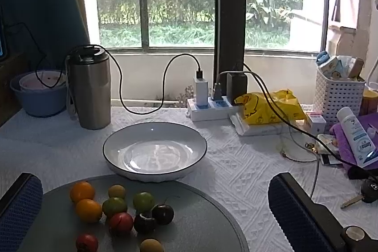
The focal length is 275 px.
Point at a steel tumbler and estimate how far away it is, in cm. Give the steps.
Location: (90, 88)
Opposite edges: (86, 45), (89, 130)
Apparent size = sqrt((89 - 86)^2 + (130 - 45)^2) = 85 px
Physical size ≈ 18.3 cm
Depth = focal length * physical size / apparent size = 275 * 18.3 / 85 = 59.2 cm
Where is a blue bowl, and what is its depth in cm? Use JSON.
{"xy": [41, 93], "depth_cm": 57.9}
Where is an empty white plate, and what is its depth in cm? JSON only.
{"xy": [155, 151], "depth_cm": 49.0}
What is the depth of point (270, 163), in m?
0.44
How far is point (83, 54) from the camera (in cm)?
55.7
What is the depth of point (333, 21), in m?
1.88
